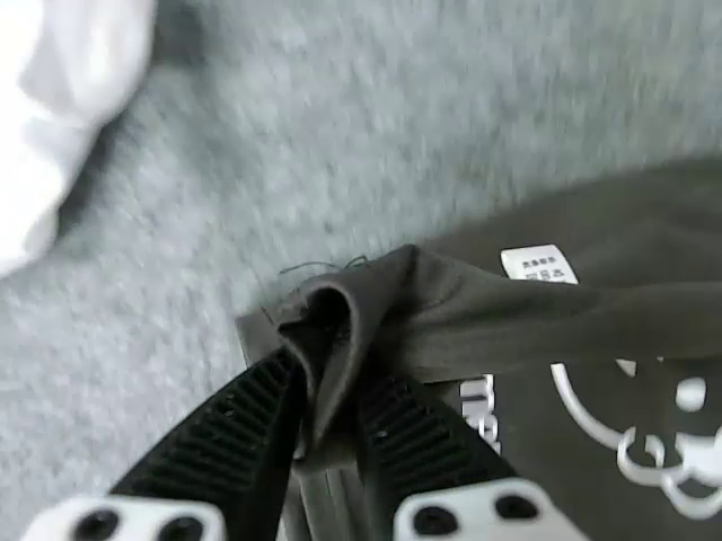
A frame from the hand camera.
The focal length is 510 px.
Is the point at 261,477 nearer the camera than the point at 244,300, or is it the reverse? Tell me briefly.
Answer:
The point at 261,477, by the look of it.
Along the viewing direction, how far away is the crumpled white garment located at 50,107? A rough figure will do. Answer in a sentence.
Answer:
It's 17 cm away.
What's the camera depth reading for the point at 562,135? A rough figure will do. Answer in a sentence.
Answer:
I'd estimate 17 cm.
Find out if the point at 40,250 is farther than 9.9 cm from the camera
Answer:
yes
